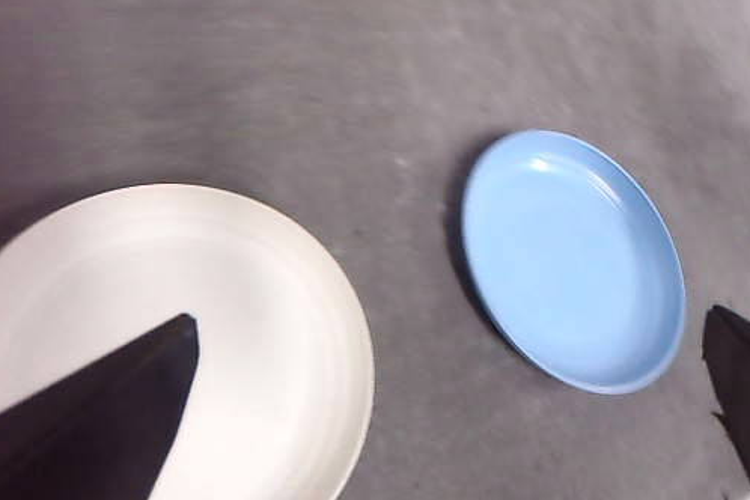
Input: After a quarter turn to the right, which edge would the blue plate located at (574, 265) be closer to, the top or bottom?
Output: bottom
Input: I want a half-size crop that excludes the blue plate located at (574, 265). Which half do I discard, left or right?
Output: right
